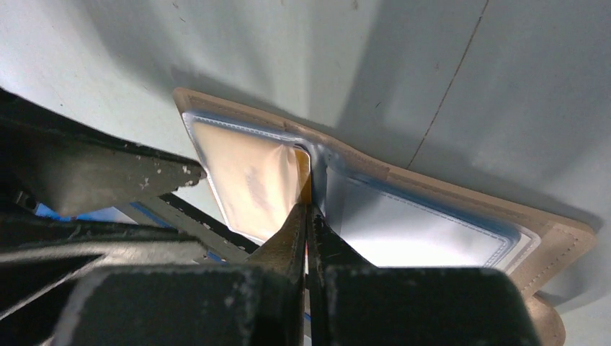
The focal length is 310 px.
> Going by depth from the camera, is point column 429, row 103 the nearer one relative to the credit card at column 246, row 184? Yes or no?
Yes.
> Nearer to camera: point column 184, row 240, or point column 122, row 185? Tell me briefly.
The nearer one is point column 184, row 240.
> What's the camera's distance to point column 155, row 153? Tell me briefly.
About 5.6 inches from the camera.
